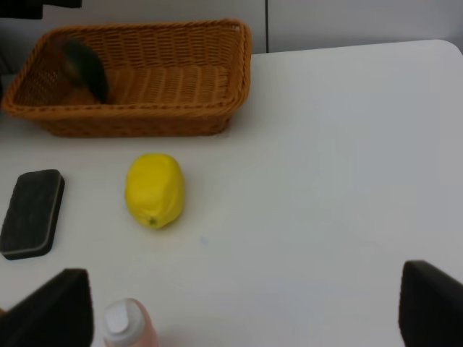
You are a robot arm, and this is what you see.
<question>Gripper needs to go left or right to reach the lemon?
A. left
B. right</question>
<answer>A. left</answer>
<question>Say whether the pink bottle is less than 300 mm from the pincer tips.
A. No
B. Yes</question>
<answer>B. Yes</answer>
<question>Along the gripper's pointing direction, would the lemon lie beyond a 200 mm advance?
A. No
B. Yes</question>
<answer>B. Yes</answer>
